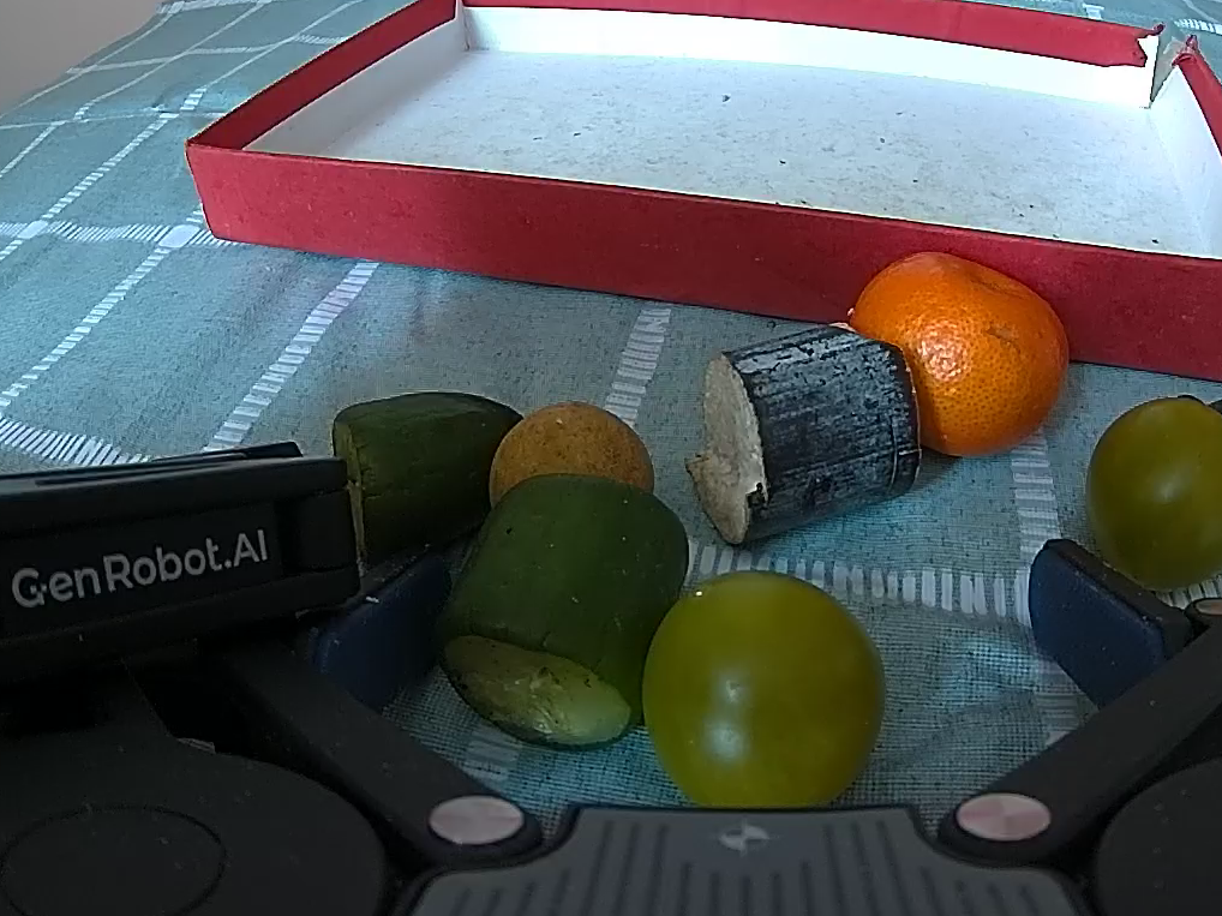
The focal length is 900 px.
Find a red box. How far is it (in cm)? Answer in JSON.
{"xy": [660, 139], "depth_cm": 29.4}
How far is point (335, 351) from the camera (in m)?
0.21
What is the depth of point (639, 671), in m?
0.12
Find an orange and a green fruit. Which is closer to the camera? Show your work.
Orange: at (987, 346), depth ≈ 15.8 cm
Green fruit: at (1173, 486), depth ≈ 13.7 cm
Depths: 13.7 < 15.8
Closer: green fruit
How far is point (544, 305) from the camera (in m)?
0.22
